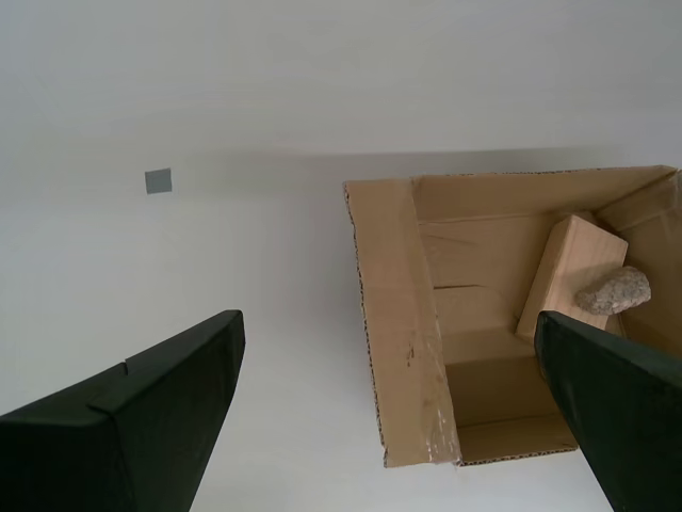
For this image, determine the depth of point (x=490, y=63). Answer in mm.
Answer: 465 millimeters.
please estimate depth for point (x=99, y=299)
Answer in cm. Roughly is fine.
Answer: 37 centimeters.
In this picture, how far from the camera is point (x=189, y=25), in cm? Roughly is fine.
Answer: 45 centimeters.
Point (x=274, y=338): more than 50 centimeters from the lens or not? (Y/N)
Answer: N.
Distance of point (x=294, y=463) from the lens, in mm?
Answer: 355 millimeters.
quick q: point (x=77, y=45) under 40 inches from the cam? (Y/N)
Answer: Y.
